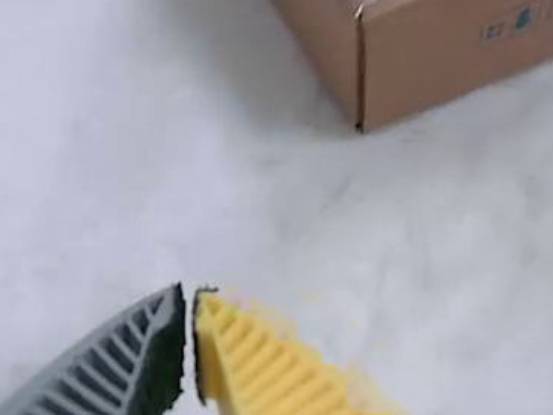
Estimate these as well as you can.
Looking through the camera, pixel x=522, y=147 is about 21 centimetres away.
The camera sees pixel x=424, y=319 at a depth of 19 centimetres.
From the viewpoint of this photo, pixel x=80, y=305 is 20 centimetres away.
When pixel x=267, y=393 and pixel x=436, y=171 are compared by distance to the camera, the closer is pixel x=267, y=393.
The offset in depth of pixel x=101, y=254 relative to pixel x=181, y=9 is -5 centimetres.
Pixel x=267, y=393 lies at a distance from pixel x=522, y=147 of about 14 centimetres.
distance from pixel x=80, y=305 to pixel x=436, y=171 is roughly 12 centimetres
